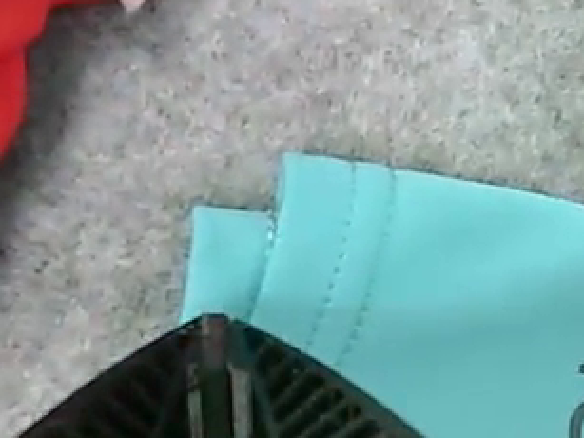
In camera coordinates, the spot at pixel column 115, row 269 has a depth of 16 cm.
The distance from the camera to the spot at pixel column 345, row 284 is 15 cm.
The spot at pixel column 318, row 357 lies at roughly 15 cm from the camera.
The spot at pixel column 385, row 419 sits 11 cm from the camera.
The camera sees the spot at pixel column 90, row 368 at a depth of 16 cm.
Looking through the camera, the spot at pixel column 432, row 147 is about 16 cm away.
